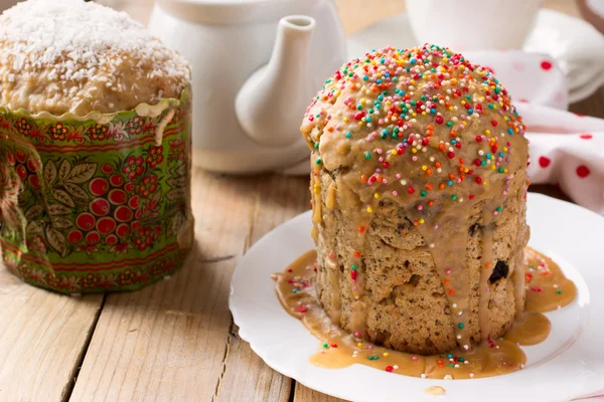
How far is the teapot spout at (280,87) to the easter cake at (419,201)? Round it.
about 14cm
What's the depth to the easter cake at (419,201)? Round it.
about 49cm
Please verify whether the lens is less than 30cm from the surface at (4,325). (Y/N)
N
